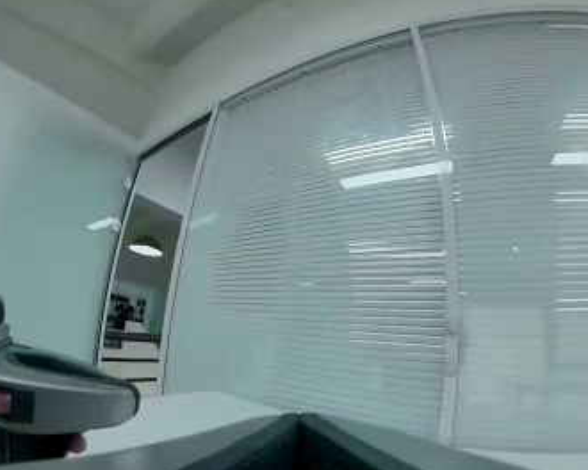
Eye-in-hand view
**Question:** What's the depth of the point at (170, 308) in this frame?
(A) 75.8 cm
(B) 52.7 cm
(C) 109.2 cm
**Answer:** C

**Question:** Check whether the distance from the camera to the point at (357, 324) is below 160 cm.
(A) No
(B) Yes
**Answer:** B

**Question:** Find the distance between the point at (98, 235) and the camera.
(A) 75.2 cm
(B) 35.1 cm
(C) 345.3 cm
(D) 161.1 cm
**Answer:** D

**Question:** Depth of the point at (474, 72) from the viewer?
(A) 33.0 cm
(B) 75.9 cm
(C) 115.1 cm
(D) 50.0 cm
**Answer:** B

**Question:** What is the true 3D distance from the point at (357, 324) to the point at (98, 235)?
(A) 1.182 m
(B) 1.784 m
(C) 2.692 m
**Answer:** B

